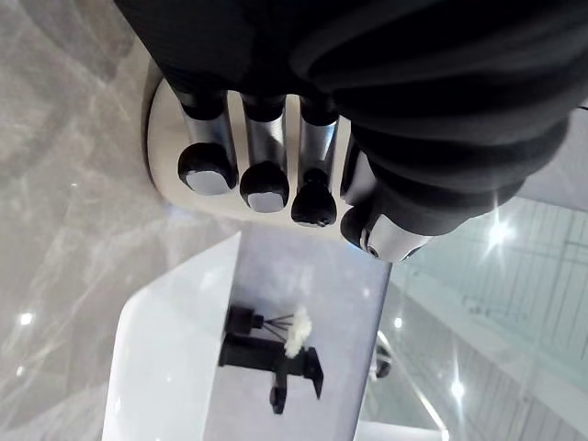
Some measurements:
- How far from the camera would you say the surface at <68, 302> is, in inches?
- Roughly 3.1 inches.
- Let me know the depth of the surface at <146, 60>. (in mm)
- I'd estimate 90 millimeters.
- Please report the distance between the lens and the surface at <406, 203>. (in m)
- About 0.068 meters from the camera.
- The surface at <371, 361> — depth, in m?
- About 0.573 meters.
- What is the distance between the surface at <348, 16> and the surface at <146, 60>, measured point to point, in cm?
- That's roughly 7.7 centimeters.
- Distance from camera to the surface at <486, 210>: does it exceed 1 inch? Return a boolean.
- true
